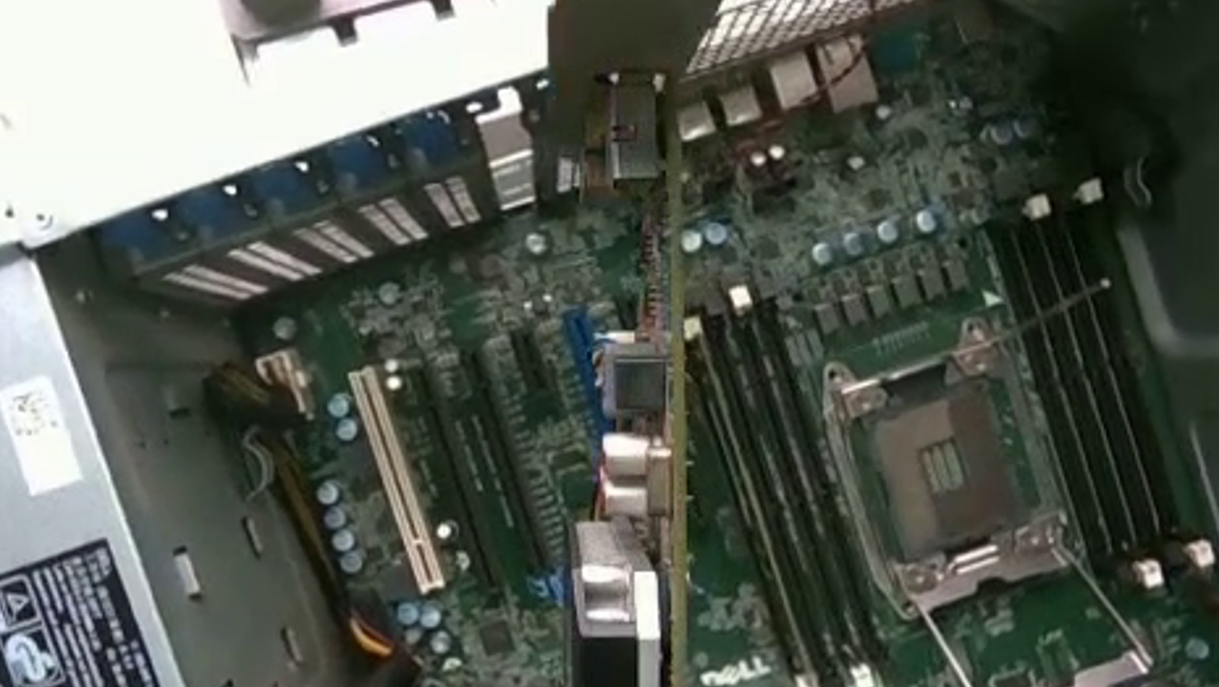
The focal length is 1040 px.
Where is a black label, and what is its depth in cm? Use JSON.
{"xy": [38, 654], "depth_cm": 24.6}
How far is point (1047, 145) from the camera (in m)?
0.391
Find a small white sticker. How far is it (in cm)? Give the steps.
Pixel: (32, 412)
Opposite edges: (22, 384), (57, 489)
Span in the image = sqrt((57 - 22)^2 + (489 - 384)^2) = 111 px
Real span: about 2.6 cm
Depth = focal length * real span / span in the image = 1040 * 2.6 / 111 = 24.4 cm
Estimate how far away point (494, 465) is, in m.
0.391
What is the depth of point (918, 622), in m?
0.394
